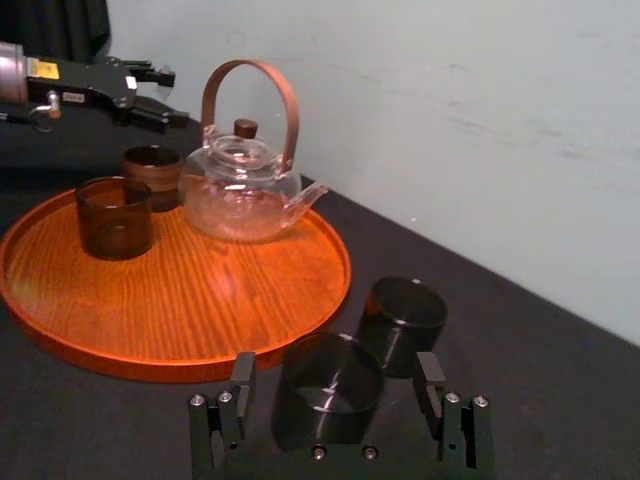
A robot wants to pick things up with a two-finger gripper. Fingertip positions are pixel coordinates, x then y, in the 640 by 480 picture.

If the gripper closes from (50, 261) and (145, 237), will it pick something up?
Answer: No

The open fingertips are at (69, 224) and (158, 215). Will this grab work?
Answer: Yes

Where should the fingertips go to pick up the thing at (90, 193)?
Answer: [[65, 219], [162, 217]]

